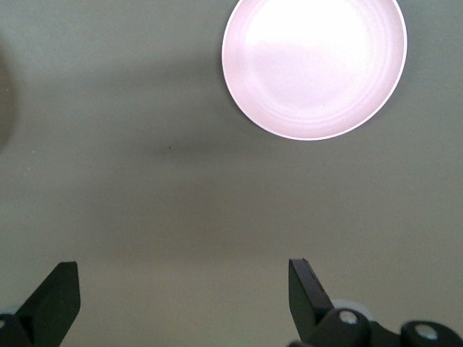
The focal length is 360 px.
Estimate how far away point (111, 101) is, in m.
0.481
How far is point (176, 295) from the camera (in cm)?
56.8
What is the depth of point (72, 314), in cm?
14.3
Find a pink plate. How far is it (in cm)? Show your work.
Pixel: (317, 42)
Opposite edges: (223, 49), (406, 49)
Apparent size = 406 - 223 = 183 px
True size ≈ 19.8 cm
Distance = focal length · true size / apparent size = 360 · 19.8 / 183 = 39.0 cm
